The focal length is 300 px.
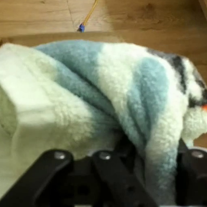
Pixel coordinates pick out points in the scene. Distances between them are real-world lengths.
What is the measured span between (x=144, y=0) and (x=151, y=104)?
116.0 centimetres

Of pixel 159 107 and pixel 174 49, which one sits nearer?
pixel 159 107

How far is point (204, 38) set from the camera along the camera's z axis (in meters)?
1.247

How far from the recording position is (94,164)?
0.393ft

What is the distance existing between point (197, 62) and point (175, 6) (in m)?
0.260

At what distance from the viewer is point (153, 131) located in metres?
0.137

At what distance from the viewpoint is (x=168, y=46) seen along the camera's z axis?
1169 mm

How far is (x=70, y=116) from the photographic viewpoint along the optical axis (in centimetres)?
14.8

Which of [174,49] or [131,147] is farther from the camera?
[174,49]

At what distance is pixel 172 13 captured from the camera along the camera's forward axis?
4.067ft

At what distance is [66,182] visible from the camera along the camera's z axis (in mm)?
121

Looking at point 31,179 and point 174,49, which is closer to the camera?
point 31,179

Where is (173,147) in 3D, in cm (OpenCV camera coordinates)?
(3.1, 2.0, 13.4)

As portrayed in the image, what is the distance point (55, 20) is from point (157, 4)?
0.443m

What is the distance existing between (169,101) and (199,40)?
3.875 ft

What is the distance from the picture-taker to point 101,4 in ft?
3.724

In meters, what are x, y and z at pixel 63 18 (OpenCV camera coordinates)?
(-0.139, -0.296, 1.055)

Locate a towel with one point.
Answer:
(77, 102)
